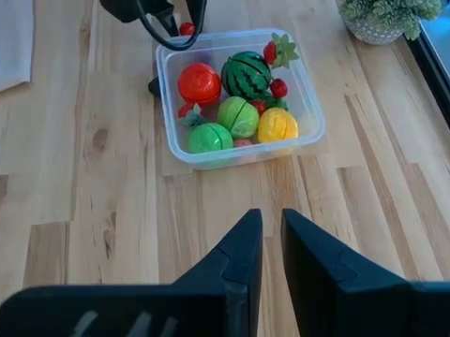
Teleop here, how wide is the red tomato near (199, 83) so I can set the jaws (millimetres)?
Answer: 57 millimetres.
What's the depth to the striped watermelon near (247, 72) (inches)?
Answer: 15.0 inches.
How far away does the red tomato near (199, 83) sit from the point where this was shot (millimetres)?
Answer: 402 millimetres.
